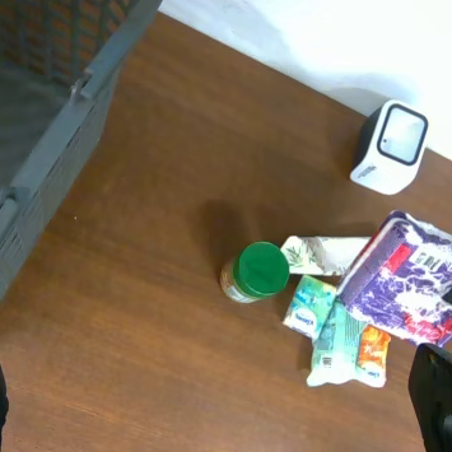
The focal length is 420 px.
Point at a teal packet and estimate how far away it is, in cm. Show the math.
Location: (315, 294)
Opposite edges: (298, 331), (321, 281)
Size in pixels = √((321 − 298)² + (331 − 281)²) = 55 px
Actual size ≈ 7.5 cm
Depth = focal length × actual size / size in pixels = 420 × 7.5 / 55 = 57.3 cm
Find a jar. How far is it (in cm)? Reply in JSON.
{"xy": [255, 273], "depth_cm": 50.1}
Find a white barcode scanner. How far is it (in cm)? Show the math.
Location: (394, 129)
Opposite edges: (378, 191), (402, 103)
Size in pixels = √((402 − 378)² + (191 − 103)²) = 91 px
Actual size ≈ 14.1 cm
Depth = focal length × actual size / size in pixels = 420 × 14.1 / 91 = 65.1 cm
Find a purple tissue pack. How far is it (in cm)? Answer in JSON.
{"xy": [416, 261], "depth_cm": 44.7}
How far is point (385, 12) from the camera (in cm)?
57.4
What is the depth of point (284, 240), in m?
0.619
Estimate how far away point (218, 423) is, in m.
0.513
